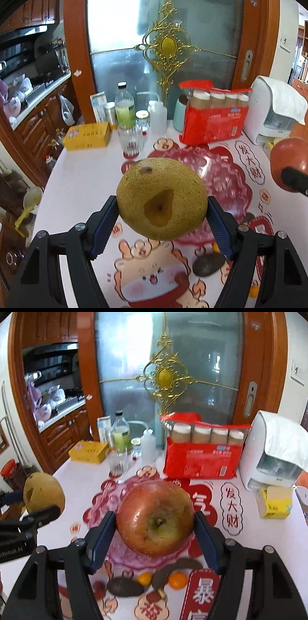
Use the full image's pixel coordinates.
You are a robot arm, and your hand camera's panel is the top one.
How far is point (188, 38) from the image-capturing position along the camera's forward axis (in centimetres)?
41.0

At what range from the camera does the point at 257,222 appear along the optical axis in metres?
0.31

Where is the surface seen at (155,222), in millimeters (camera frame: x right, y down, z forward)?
(0, 46, 90)

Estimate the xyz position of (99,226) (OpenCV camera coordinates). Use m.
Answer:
(-0.032, 0.042, 0.073)

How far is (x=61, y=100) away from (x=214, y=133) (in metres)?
1.73

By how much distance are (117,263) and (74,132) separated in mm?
488

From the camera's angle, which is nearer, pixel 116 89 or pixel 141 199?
pixel 141 199

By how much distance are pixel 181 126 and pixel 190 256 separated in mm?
447

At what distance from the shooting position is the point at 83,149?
1.699 feet

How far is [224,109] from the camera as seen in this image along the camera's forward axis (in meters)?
0.44

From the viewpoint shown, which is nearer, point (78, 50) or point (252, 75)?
point (78, 50)

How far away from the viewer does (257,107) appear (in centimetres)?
44.9

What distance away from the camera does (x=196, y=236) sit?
0.26 m

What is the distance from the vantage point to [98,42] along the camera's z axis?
1.335 ft

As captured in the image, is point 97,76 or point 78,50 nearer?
point 78,50

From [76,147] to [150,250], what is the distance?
0.44 meters

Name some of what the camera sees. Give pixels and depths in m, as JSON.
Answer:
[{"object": "speckled yellow pear", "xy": [162, 198], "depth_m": 0.092}, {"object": "table", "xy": [82, 175], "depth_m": 0.437}]

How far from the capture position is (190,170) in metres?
0.10
